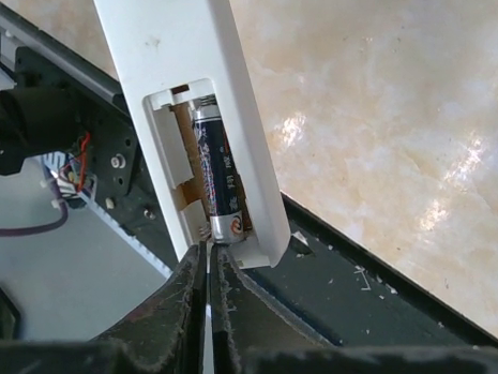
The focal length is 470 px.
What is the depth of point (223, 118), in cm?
13.5
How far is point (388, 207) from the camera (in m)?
0.273
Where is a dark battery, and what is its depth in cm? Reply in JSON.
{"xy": [215, 158], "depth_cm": 13.9}
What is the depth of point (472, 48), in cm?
22.4
